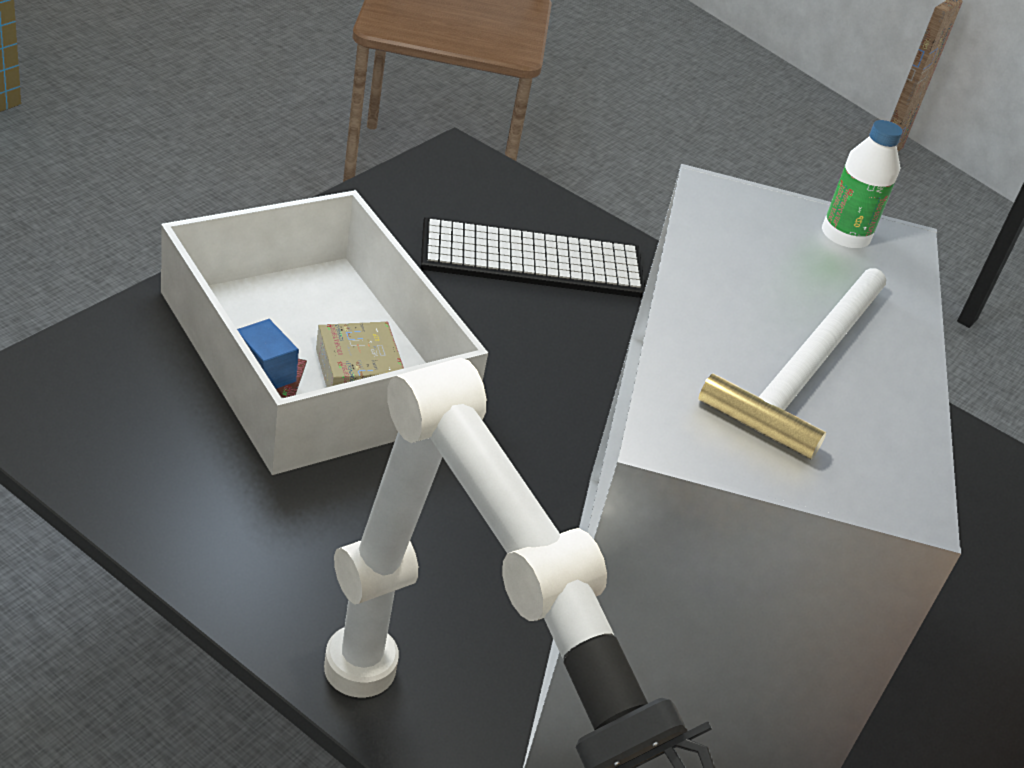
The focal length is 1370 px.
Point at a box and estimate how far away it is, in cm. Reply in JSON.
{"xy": [356, 351], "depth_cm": 187.9}
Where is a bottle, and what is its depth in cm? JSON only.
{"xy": [864, 187], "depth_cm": 140.0}
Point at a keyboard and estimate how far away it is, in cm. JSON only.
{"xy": [531, 257], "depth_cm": 217.7}
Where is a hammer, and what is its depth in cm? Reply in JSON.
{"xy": [794, 376], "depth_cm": 121.7}
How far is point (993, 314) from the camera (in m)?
3.513
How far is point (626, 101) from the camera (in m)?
4.050
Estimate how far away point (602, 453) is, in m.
1.793
